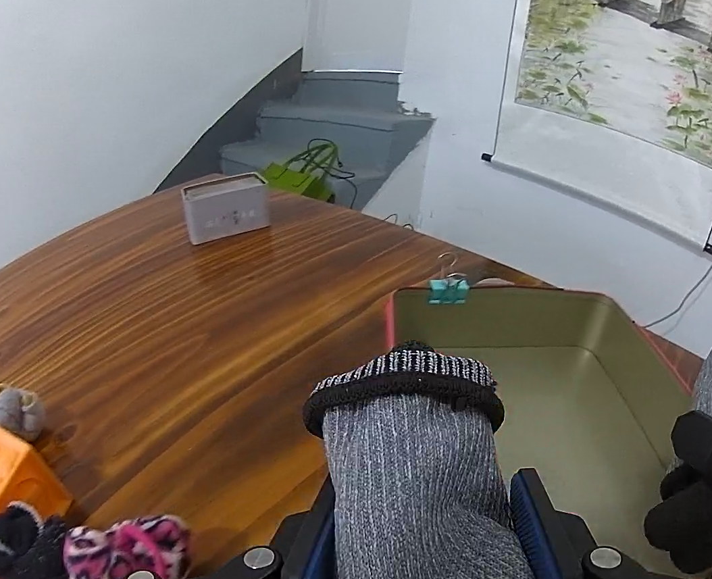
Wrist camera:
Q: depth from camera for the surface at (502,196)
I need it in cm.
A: 133.1 cm.
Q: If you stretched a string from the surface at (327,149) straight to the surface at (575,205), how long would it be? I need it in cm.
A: 82.6 cm.
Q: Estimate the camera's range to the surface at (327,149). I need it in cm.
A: 138.8 cm.
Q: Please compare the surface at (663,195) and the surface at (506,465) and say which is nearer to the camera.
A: The surface at (506,465).
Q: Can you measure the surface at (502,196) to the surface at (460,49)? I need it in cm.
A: 56.4 cm.
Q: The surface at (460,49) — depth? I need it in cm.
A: 126.3 cm.
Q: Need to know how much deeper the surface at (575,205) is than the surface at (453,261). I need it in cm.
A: 67.5 cm.
